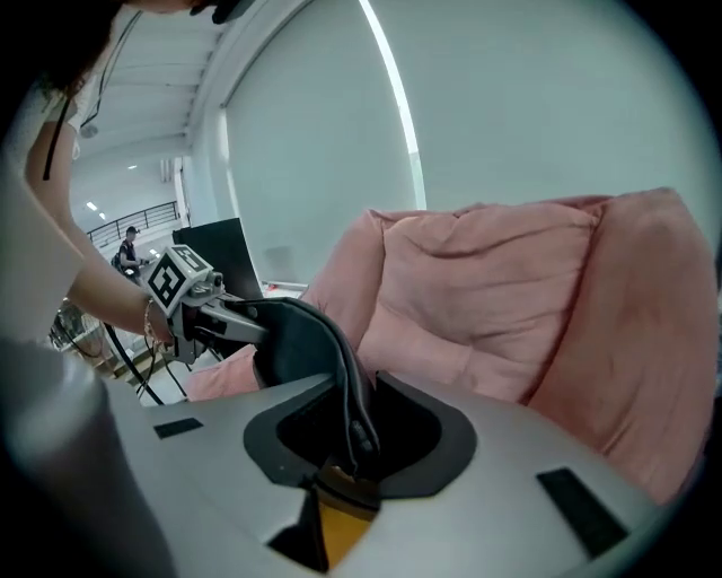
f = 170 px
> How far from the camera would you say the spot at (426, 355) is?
28.6 centimeters
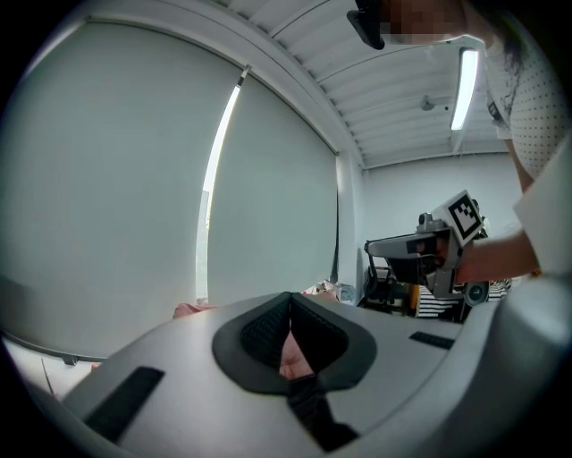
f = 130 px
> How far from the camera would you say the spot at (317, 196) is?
150.8 centimeters
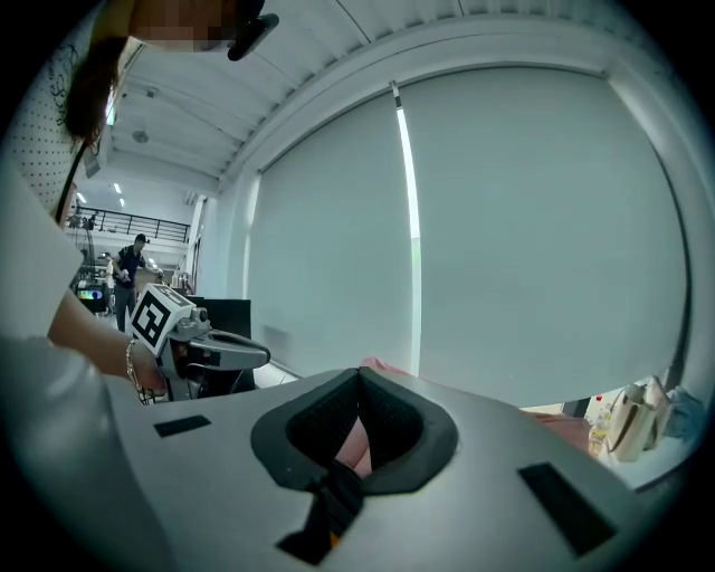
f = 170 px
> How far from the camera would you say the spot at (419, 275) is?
71.5 centimeters
